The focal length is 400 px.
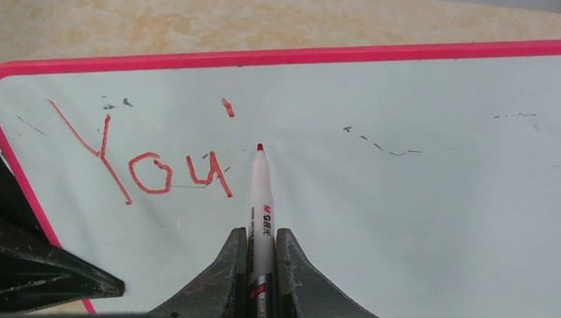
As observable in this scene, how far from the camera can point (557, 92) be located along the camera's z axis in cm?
18.9

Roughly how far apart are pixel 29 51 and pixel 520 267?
57.6 centimetres

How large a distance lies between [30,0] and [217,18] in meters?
0.259

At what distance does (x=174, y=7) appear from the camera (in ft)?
1.689

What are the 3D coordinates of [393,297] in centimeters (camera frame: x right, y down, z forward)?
(7.5, 9.2, 26.0)

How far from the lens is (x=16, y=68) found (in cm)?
19.1

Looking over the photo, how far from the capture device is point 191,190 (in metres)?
0.224

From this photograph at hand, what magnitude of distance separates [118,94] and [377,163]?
0.443 feet

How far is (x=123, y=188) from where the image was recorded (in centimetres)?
22.6

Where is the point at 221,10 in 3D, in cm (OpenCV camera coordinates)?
(-7.4, -18.5, 50.9)

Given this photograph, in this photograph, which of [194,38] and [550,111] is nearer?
[550,111]

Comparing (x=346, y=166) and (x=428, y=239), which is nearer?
(x=346, y=166)

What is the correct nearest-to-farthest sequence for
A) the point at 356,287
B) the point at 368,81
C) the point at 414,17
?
the point at 368,81
the point at 356,287
the point at 414,17

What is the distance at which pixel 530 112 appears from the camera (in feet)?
0.635

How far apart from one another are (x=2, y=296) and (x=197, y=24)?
37.0 cm

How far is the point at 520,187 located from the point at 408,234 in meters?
0.064

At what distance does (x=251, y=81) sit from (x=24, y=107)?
0.386 ft

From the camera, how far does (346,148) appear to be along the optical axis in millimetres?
205

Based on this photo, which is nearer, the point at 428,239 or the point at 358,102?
the point at 358,102

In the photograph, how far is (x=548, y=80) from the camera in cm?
18.6

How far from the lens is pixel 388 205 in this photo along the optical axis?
222 millimetres

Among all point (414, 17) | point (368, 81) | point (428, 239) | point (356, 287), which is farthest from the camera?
point (414, 17)

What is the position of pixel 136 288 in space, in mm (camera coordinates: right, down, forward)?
(-100, 91, 272)
